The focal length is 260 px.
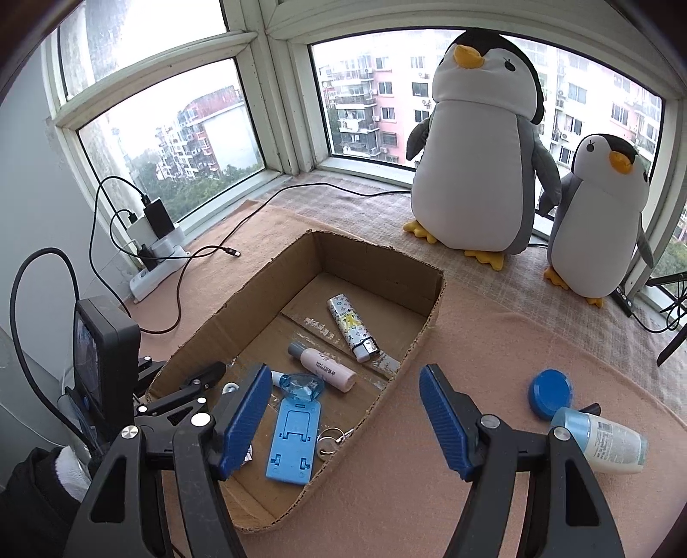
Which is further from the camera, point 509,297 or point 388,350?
point 509,297

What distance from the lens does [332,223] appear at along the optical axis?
41.5 cm

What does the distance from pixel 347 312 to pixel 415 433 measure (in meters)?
0.136

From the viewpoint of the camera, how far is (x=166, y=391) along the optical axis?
206mm

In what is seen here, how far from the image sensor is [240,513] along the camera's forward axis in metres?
0.136

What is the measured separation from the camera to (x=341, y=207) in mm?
448

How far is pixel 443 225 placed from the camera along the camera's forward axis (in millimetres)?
317

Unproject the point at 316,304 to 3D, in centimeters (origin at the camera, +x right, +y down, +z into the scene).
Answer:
(-3.2, 0.7, 30.0)

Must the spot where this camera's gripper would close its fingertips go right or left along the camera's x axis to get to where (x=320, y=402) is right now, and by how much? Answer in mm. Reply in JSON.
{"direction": "left", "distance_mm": 22}

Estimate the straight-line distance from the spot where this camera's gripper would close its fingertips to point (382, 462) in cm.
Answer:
11.8

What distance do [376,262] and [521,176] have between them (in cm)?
20.0

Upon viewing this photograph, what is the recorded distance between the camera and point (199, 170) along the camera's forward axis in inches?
18.03

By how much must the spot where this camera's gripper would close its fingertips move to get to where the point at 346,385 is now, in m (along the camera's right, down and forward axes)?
(0.000, 0.038, 0.088)

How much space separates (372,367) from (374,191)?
35.3 cm

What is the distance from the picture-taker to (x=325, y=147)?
0.550 m

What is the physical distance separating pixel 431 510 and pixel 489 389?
12.1cm

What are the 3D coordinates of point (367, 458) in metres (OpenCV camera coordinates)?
(0.019, 0.133, 0.192)

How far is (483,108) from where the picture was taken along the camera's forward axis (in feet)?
0.654

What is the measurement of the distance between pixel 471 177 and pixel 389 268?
0.147 meters

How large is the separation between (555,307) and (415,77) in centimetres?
41.2

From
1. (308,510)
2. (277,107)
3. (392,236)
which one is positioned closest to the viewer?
(308,510)

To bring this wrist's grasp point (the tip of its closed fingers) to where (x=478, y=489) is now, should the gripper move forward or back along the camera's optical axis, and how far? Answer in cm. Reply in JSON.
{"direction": "back", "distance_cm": 8.3}

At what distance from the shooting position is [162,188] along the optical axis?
1.361 ft

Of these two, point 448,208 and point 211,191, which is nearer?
point 448,208

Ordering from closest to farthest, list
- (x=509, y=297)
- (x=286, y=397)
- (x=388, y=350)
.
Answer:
(x=286, y=397) → (x=388, y=350) → (x=509, y=297)

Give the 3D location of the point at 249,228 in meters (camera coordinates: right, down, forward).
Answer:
(-0.173, -0.127, 0.448)

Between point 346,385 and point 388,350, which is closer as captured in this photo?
point 346,385
